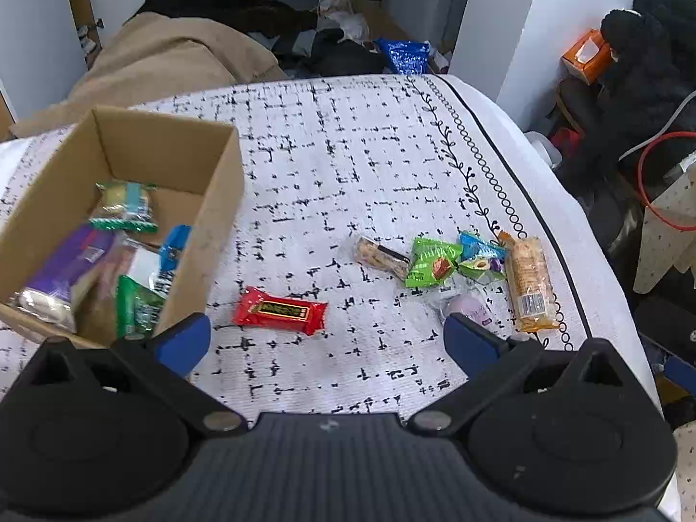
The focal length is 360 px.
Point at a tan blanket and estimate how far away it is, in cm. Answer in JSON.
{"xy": [163, 58], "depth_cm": 60.9}
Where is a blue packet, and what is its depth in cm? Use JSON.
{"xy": [481, 254], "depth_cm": 29.1}
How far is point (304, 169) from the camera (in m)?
0.38
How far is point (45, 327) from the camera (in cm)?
15.5
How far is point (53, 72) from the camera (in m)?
0.89
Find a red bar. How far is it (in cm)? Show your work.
Position in the image: (280, 310)
Edges: (237, 305), (323, 318)
Size in pixels = sqrt((323 - 237)**2 + (318 - 305)**2) = 87 px
Physical size ~ 7.0 cm
Distance = focal length * physical size / size in pixels = 360 * 7.0 / 87 = 29.0 cm
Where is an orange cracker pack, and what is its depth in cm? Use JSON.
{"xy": [529, 285], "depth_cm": 28.1}
